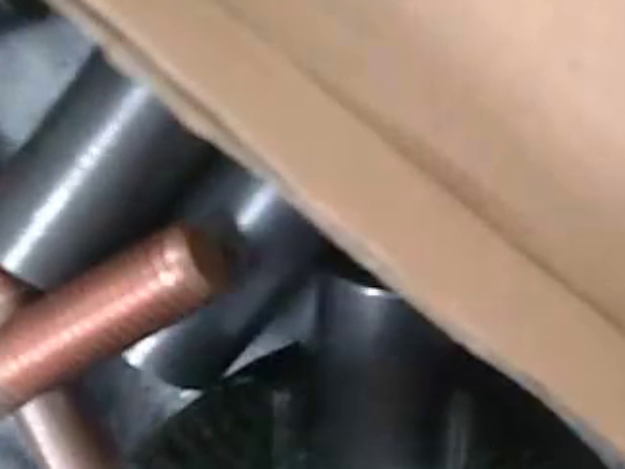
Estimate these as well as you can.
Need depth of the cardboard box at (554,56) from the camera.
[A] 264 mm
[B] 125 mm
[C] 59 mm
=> B
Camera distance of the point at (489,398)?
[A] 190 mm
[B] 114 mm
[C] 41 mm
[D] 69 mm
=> B
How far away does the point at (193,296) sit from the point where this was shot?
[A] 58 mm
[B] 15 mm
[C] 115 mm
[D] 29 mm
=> C
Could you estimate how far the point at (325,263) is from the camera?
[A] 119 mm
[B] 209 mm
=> A
